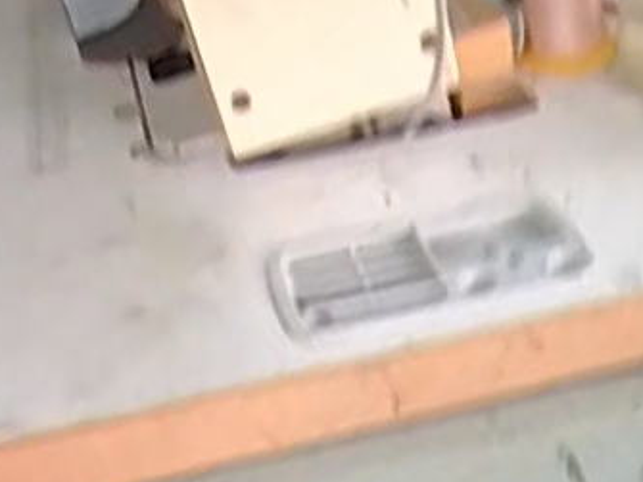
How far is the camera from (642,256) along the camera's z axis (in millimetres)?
577

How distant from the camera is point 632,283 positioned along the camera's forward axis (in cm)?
56.3

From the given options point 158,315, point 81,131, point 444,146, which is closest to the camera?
point 158,315

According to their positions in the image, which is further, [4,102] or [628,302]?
[4,102]

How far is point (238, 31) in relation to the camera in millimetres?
661

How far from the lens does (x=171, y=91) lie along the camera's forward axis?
2.648ft

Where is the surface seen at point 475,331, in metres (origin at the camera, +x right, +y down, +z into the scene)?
(0.066, 0.039, 0.547)

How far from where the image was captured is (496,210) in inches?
24.93

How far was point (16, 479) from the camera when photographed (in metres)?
0.525

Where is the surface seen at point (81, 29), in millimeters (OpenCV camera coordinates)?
(-164, -145, 902)

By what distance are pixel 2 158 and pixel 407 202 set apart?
243mm

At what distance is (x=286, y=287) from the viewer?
0.592 meters

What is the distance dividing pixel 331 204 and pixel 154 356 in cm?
14.7

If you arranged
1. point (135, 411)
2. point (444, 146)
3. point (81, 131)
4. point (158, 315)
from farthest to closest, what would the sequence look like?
point (81, 131)
point (444, 146)
point (158, 315)
point (135, 411)

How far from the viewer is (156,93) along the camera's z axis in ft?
2.660

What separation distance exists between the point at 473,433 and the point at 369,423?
0.147ft

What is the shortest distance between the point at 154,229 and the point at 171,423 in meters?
0.154

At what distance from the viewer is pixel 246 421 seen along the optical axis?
1.765 ft

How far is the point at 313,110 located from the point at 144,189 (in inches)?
4.04

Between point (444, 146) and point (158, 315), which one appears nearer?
point (158, 315)

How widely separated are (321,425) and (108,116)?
1.027 feet

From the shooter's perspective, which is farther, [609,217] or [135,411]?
[609,217]

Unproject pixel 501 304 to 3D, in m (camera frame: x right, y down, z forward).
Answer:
(0.079, 0.028, 0.561)
